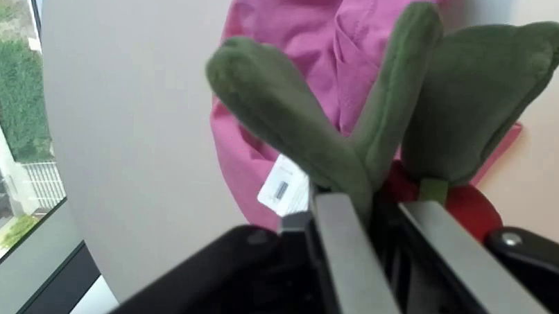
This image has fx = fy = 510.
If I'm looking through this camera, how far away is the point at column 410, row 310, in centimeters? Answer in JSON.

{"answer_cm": 12.4}

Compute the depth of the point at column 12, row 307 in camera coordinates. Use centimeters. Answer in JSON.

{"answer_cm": 132.8}

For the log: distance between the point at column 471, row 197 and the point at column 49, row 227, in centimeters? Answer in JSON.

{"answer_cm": 164.4}

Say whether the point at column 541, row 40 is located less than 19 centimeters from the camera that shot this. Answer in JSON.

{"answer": true}

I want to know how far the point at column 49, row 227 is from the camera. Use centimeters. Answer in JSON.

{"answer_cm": 158.1}

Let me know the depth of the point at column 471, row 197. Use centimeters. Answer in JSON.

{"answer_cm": 14.7}

